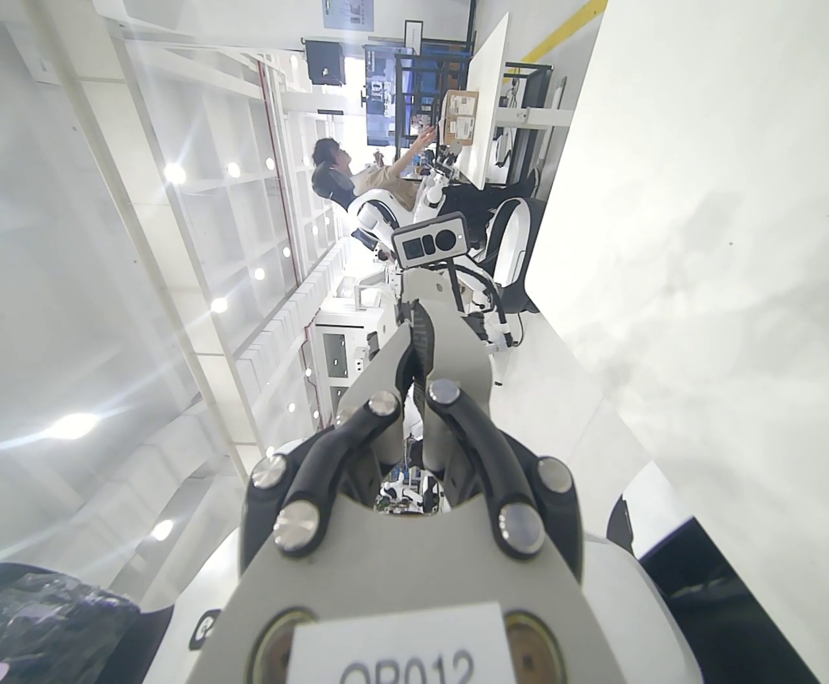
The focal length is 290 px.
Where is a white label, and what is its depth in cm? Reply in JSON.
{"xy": [458, 644], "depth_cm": 4.2}
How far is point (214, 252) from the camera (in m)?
3.769
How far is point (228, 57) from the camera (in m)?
3.713
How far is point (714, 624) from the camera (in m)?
0.536
